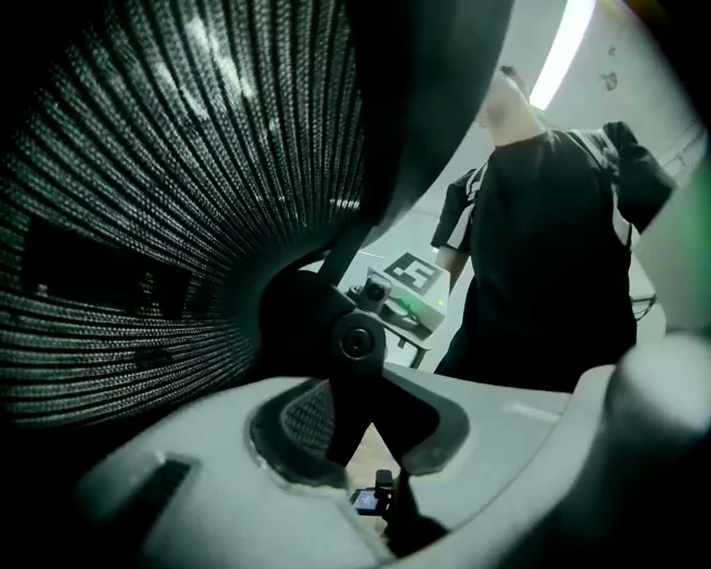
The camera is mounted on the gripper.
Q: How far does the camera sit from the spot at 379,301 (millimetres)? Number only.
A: 165
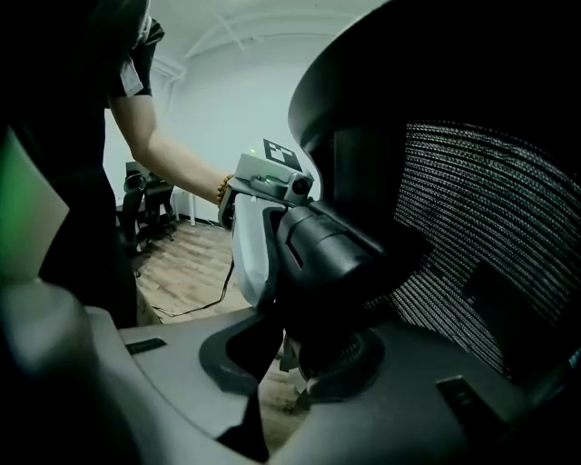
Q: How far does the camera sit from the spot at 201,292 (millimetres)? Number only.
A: 1180
